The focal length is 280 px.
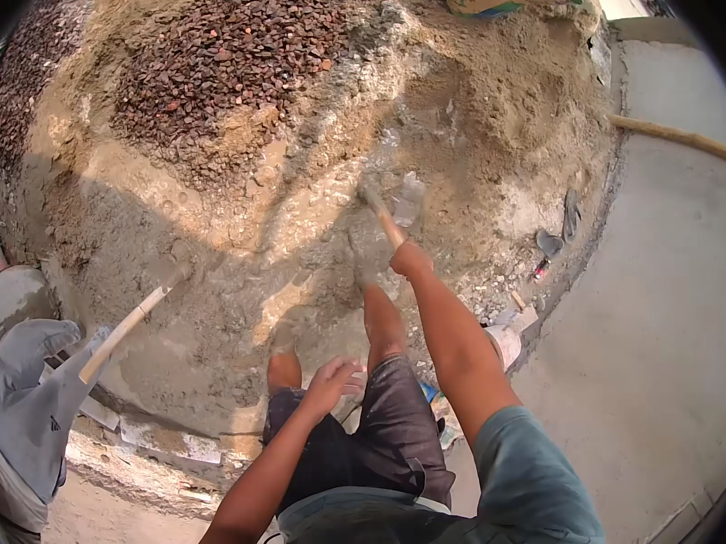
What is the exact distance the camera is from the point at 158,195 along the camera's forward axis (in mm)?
752

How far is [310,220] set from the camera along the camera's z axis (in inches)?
36.27

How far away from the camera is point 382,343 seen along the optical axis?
25.37 inches

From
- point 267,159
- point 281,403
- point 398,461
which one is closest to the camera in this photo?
point 398,461

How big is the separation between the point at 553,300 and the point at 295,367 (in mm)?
1239

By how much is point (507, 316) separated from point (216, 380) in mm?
1360

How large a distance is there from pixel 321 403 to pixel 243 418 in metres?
1.04

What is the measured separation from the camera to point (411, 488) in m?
0.39

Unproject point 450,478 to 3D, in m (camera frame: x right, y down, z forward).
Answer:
(0.176, 0.394, 0.412)

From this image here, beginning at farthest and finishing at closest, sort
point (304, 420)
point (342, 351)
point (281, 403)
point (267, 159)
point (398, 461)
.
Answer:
point (342, 351) → point (267, 159) → point (281, 403) → point (398, 461) → point (304, 420)

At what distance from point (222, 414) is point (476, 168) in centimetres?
154.5

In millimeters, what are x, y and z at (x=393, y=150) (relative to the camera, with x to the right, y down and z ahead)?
(114, -444, 952)

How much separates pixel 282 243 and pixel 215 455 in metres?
1.29

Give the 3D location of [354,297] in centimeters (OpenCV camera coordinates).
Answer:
(-3.1, 9.3, 100.1)

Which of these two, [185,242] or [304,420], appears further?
[185,242]

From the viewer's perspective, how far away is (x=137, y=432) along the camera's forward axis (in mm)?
958

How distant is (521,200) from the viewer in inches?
36.26

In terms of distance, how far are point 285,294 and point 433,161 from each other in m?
0.73

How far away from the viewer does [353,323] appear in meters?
1.08

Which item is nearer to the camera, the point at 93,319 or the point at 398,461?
the point at 398,461

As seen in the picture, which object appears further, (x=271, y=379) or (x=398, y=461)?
(x=271, y=379)

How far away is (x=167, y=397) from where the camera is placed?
3.375 ft

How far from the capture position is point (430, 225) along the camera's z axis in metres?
1.00
